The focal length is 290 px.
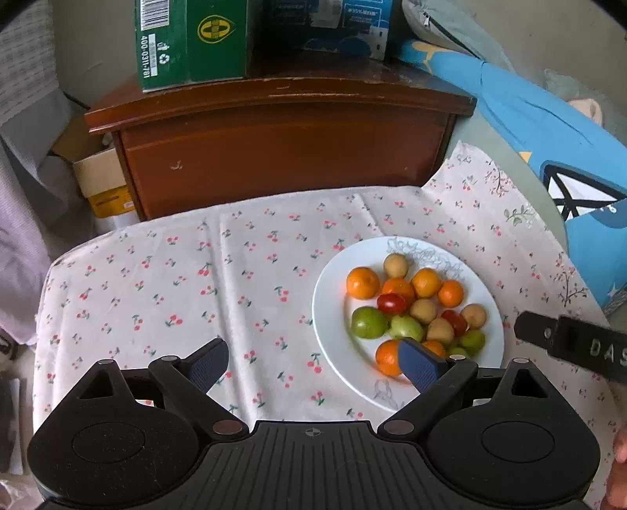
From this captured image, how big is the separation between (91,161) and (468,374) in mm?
536

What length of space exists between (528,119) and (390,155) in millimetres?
200

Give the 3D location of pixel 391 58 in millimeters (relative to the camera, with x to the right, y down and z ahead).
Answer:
(149, -413, 442)

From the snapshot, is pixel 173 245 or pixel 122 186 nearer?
pixel 173 245

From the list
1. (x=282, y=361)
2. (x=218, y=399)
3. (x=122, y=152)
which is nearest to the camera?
(x=218, y=399)

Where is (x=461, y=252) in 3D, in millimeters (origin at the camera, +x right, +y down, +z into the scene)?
(191, -24, 346)

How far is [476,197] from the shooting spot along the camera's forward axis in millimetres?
345

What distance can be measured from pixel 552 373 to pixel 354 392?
0.766 feet

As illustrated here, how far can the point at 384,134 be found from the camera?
1.130ft

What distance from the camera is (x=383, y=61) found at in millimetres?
404

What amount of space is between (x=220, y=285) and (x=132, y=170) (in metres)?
0.182

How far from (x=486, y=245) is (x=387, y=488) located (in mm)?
376

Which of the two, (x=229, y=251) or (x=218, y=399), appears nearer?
(x=218, y=399)

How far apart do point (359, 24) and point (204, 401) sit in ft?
1.827

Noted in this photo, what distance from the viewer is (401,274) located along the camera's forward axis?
0.286m

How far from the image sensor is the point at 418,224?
37.2 cm

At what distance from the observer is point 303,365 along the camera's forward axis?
24.0 cm

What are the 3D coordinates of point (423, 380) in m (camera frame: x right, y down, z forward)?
(0.044, 0.044, 0.106)

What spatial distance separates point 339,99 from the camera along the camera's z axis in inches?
11.01

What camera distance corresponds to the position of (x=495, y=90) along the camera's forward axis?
0.887ft

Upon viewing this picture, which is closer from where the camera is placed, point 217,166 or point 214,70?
point 214,70

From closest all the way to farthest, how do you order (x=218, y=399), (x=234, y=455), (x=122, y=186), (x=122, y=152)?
(x=234, y=455) → (x=218, y=399) → (x=122, y=152) → (x=122, y=186)

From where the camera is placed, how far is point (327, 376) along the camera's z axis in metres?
0.236
